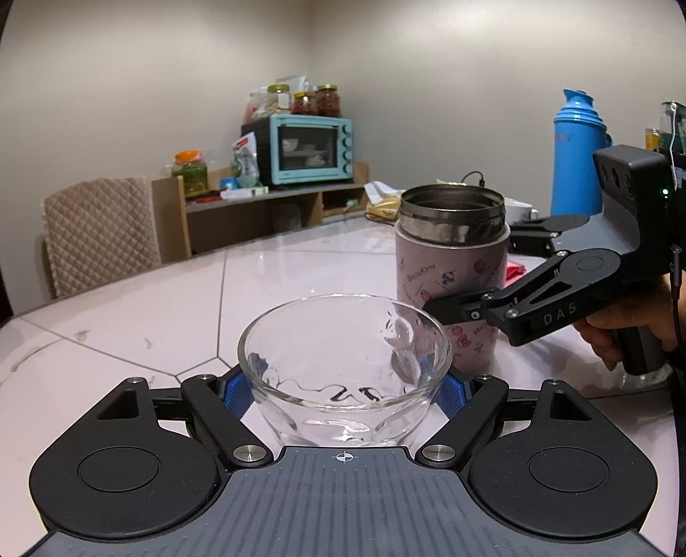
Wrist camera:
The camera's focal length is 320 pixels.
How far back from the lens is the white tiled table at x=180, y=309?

About 0.348 meters.

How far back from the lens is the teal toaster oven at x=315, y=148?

About 1.286 meters.

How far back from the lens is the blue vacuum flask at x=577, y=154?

About 0.452 meters.

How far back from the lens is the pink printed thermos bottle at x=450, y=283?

About 0.195 meters.

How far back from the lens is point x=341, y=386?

About 0.153 meters.

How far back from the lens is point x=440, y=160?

About 1.144 meters.

